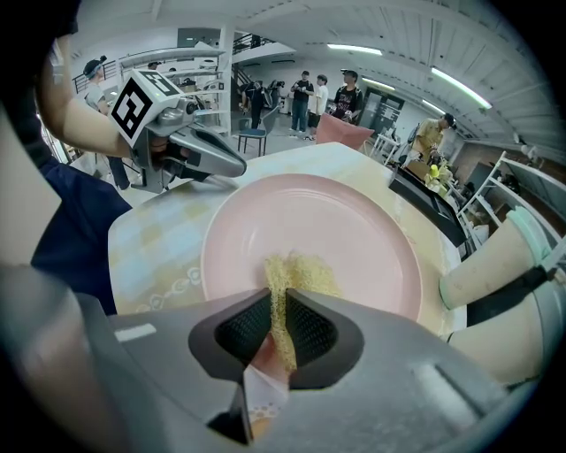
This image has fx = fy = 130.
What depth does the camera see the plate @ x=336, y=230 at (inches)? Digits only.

7.2

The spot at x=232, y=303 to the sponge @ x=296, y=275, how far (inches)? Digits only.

2.5

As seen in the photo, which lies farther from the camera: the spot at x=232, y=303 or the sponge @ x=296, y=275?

sponge @ x=296, y=275

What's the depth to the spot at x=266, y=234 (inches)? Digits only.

6.4

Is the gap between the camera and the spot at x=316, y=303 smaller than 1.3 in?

no

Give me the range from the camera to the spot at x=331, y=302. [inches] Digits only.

3.0

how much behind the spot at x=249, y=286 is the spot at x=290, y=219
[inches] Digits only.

2.6

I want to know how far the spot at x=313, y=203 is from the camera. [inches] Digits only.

8.2

